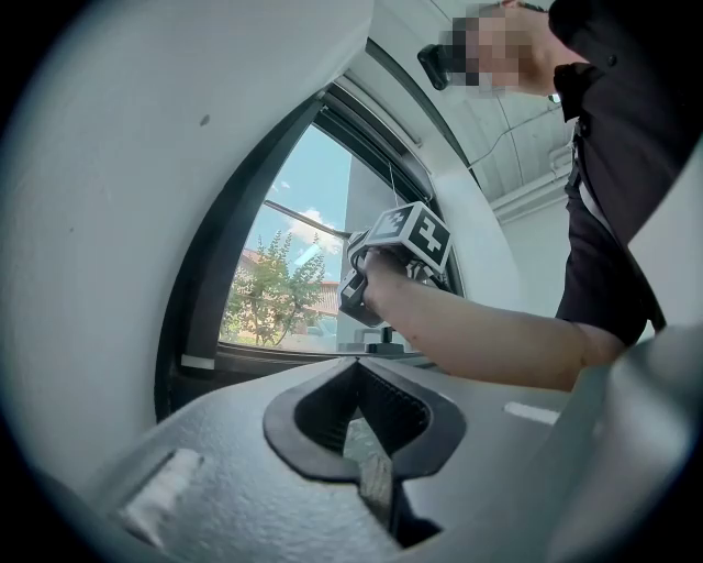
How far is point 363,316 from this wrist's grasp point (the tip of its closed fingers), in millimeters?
127

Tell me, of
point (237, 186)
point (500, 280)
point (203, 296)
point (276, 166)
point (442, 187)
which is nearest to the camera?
point (203, 296)

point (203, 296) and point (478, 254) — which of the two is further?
point (478, 254)

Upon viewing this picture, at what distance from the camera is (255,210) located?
18.6 cm

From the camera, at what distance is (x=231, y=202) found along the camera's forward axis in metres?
0.161

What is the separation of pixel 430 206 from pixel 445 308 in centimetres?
82.2

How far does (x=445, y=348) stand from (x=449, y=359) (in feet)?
0.039

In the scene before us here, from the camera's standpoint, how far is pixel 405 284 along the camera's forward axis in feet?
0.592

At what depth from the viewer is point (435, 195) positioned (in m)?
0.827

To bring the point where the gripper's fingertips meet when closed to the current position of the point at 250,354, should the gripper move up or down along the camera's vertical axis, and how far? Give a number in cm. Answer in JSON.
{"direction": "down", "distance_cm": 2.9}

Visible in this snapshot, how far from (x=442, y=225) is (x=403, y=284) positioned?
0.283ft

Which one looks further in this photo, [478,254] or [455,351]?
[478,254]

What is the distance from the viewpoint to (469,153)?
45.67 inches

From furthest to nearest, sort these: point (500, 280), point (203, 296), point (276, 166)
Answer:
point (500, 280) → point (276, 166) → point (203, 296)

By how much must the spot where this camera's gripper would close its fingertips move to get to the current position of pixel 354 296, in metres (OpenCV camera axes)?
(-0.008, -0.027, 0.117)

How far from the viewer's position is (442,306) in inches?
5.86

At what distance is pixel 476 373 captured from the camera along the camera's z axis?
0.114 m

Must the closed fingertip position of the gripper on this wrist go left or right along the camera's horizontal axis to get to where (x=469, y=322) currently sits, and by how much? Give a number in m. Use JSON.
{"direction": "right", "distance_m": 0.096}

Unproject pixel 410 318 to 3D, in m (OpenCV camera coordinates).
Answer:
(0.057, 0.042, 0.162)

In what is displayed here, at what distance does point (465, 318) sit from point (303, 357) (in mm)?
187

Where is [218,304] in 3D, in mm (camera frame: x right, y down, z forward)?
(-134, 26, 134)

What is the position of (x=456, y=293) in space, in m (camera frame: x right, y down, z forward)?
(0.406, 0.062, 0.599)

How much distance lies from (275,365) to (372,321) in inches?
5.68

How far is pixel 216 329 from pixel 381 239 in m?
0.198

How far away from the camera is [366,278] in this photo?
0.224 meters

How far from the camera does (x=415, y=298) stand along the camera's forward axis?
0.164 meters

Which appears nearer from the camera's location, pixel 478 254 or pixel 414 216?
pixel 414 216
